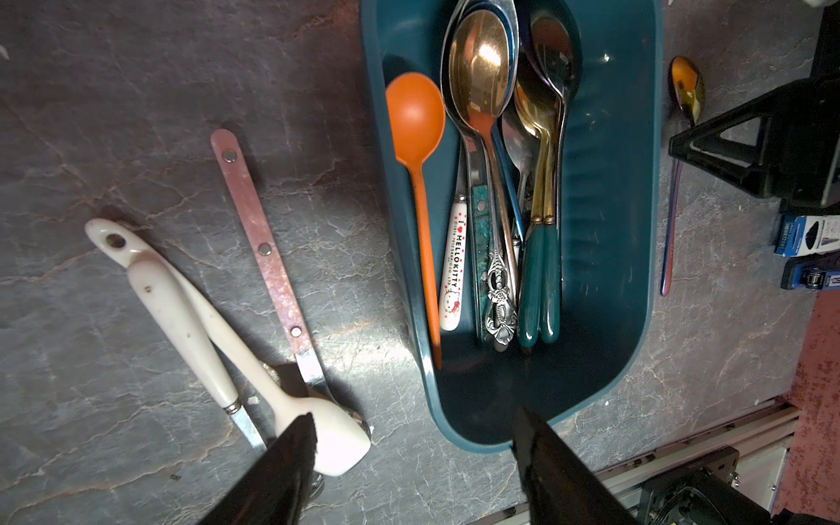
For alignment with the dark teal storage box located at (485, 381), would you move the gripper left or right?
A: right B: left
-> A
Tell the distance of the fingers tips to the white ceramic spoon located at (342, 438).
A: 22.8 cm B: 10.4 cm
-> B
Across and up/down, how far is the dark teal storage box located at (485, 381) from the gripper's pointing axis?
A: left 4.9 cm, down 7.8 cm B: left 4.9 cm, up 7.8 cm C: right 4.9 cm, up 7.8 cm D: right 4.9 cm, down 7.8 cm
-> D
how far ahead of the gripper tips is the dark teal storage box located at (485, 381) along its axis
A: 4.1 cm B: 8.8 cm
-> B
